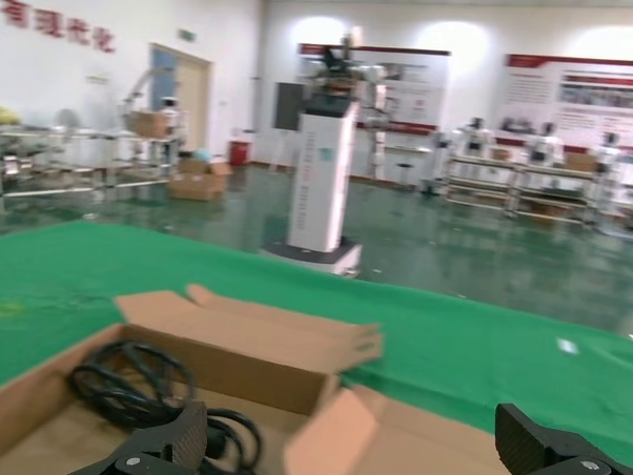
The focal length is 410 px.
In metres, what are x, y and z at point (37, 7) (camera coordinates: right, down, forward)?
(-2.828, -2.328, 4.176)

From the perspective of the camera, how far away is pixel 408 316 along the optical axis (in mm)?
654

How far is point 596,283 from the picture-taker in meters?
3.531

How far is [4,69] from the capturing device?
13.172 ft

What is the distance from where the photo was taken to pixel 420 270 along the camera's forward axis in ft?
10.980

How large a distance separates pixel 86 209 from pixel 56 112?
1.300 m

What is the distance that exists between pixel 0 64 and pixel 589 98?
708.1 centimetres

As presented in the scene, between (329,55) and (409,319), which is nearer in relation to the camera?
(409,319)

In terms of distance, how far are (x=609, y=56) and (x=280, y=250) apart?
5.744 m

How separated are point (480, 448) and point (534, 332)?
32.3cm

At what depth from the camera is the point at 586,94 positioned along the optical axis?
569.7cm

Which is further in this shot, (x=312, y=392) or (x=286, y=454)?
(x=312, y=392)

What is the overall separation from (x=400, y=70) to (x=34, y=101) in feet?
15.984

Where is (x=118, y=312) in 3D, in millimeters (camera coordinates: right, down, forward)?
(-277, 105, 574)

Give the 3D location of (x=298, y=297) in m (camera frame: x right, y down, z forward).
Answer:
(-0.031, 0.103, 0.699)

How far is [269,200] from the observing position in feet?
17.399

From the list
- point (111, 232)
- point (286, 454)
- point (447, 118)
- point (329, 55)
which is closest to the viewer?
point (286, 454)

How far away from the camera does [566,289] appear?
3293 mm

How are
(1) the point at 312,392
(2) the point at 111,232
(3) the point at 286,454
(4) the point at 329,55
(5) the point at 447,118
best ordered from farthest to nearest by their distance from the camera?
(5) the point at 447,118
(4) the point at 329,55
(2) the point at 111,232
(1) the point at 312,392
(3) the point at 286,454

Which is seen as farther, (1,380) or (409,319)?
(409,319)

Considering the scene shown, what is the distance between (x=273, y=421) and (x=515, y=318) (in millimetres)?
466

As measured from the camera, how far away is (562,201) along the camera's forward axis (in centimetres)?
559.4

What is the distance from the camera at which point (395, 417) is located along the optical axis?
41.1 cm
